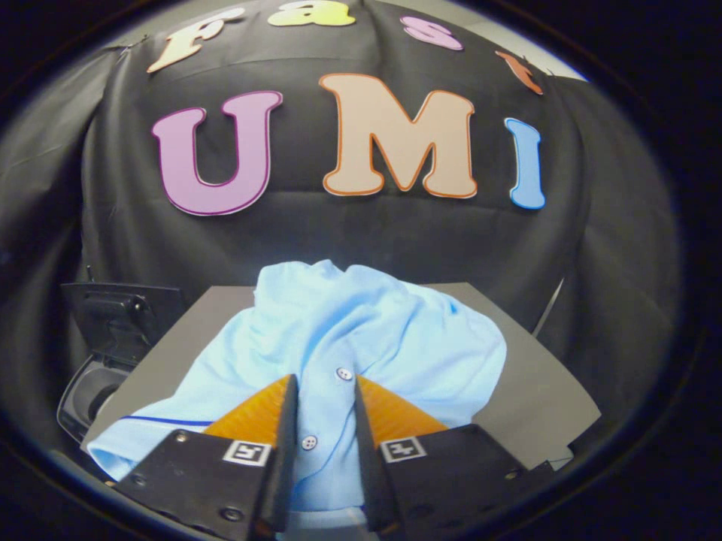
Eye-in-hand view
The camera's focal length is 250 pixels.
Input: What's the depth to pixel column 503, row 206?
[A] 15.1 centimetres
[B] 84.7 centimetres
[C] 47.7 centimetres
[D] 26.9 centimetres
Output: C
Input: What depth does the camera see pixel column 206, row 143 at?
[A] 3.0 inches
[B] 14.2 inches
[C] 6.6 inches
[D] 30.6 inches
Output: B
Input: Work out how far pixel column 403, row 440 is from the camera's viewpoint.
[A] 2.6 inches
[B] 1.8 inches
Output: A
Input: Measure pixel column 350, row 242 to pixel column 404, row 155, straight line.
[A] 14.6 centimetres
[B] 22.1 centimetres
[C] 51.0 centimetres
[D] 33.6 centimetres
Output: B
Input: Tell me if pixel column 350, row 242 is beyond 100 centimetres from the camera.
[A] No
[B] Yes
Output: A
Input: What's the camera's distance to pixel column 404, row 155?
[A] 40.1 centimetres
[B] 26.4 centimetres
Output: A
